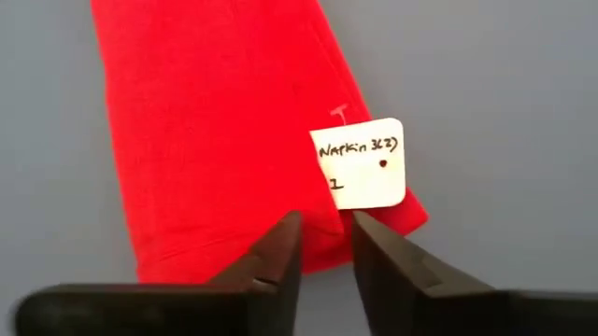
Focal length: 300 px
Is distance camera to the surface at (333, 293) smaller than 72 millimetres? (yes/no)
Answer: no
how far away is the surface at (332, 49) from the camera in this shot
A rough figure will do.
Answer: 136 millimetres
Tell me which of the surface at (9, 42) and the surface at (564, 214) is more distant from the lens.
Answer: the surface at (9, 42)
